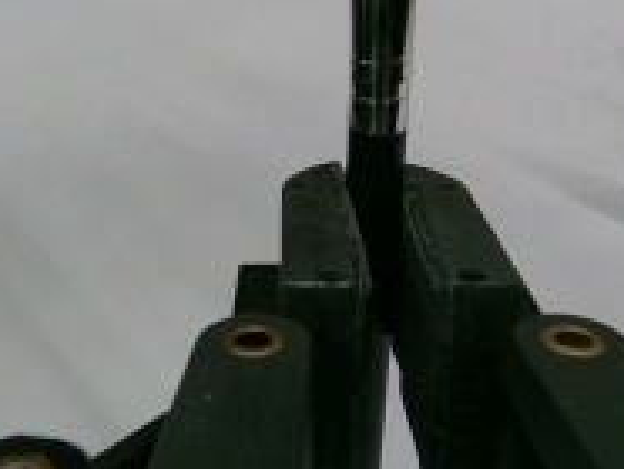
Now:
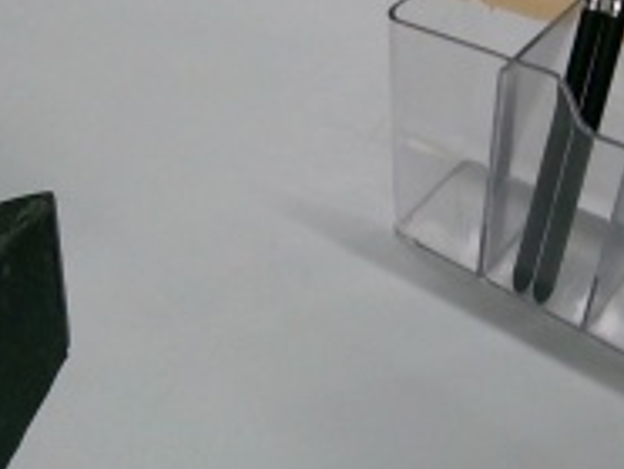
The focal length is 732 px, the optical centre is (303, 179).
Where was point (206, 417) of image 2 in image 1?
hidden
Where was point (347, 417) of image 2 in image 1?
hidden
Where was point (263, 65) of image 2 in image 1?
[471, 20]
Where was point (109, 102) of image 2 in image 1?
[312, 43]
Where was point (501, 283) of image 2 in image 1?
out of view
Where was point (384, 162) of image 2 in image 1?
[614, 122]
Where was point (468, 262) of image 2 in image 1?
out of view
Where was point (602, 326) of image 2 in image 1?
out of view
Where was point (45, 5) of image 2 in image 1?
out of view
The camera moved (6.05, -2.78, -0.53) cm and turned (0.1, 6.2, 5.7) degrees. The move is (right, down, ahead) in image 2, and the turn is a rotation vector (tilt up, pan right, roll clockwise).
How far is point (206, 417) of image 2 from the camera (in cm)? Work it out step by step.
In image 1: hidden, so can't triangulate
Depth by eye ≈ 24.5 cm
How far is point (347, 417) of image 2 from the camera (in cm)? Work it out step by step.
In image 1: hidden, so can't triangulate
Depth by eye ≈ 24.0 cm
